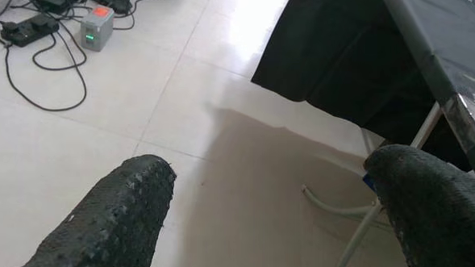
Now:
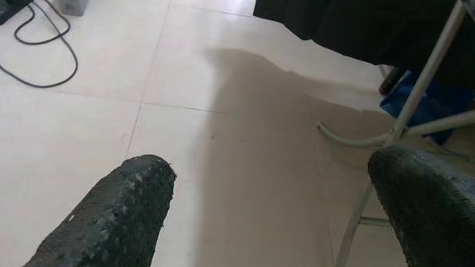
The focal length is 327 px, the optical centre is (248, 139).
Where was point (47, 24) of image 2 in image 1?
[65, 54]
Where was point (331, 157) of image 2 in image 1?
[312, 221]
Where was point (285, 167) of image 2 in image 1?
[267, 223]
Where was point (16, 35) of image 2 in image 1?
[34, 58]
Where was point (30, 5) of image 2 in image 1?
[53, 34]
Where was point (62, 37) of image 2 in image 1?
[77, 68]
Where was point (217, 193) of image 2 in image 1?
[198, 239]
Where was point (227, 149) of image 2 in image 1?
[214, 197]
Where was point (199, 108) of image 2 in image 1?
[194, 154]
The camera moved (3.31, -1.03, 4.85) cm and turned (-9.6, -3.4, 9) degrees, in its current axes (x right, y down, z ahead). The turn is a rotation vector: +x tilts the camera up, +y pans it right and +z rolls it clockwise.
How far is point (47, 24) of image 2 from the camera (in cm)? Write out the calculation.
Same point in image 1: (65, 54)
Lens distortion: small
With the camera's turn undone = (65, 54) rotated by (9.6, 3.4, -9) degrees = (66, 26)
Parallax in x = 66 - 47 = 19 px
Pixels from centre = 66 - 248 = -182 px
Depth = (focal length · move right - pixels from centre · move ahead) / parallax = (327 · 3.31 - (-182) · 4.85) / 19 = (1082.37 - (-882.7)) / 19 = 1965.07 / 19 = 103.4 cm
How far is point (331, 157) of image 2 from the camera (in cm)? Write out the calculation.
Same point in image 1: (312, 221)
Lens distortion: small
With the camera's turn undone = (312, 221) rotated by (9.6, 3.4, -9) degrees = (338, 153)
Parallax in x = 338 - 331 = 7 px, too small to triangulate
Depth by eye ≈ 96.6 cm
